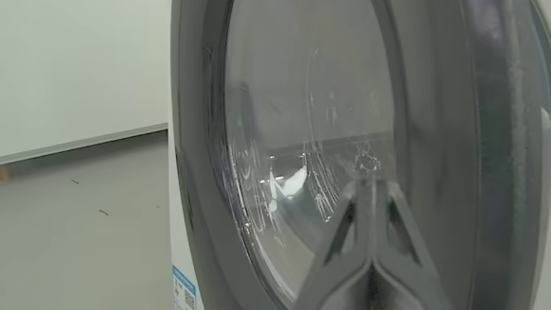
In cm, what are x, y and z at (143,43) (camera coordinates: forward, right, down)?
(119.3, -30.9, -26.7)

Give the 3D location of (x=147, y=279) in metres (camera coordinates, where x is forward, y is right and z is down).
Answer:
(0.887, -0.233, 0.227)

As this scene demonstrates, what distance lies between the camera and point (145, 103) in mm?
1248

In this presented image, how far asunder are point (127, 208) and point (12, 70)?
363 millimetres

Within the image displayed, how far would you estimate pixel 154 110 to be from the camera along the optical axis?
49.94 inches

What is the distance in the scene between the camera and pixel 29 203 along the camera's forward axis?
1.113m

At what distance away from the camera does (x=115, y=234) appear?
3.347ft

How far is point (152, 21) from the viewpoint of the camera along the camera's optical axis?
1.188 m

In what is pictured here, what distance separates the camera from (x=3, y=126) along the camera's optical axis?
1.091 meters

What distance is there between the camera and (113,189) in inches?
47.25

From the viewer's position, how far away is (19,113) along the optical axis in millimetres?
1099

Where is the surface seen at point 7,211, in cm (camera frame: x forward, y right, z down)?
(107.9, -56.6, 12.1)

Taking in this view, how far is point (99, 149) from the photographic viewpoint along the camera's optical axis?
1414 millimetres
